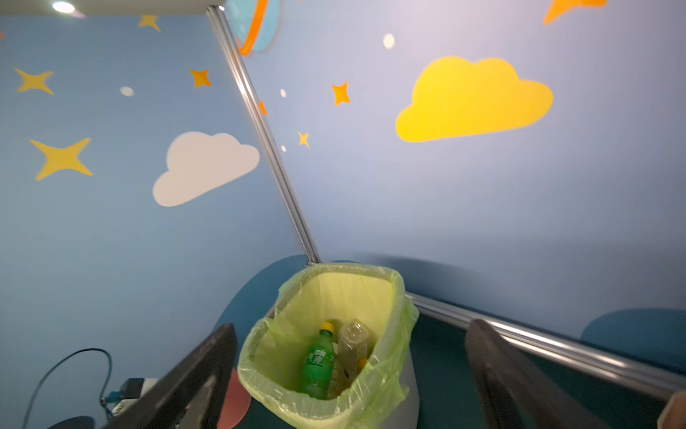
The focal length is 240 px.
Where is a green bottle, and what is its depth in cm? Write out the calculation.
Location: (318, 368)
Edges: (307, 357), (333, 363)
Size in pixels = √((333 - 307)² + (363 - 357)²) = 27 px
Actual size ≈ 5.3 cm
Depth = focal length · actual size / size in pixels = 240 · 5.3 / 27 = 47.1 cm
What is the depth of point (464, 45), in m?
0.367
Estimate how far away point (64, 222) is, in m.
0.495
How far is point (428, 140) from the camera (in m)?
0.471
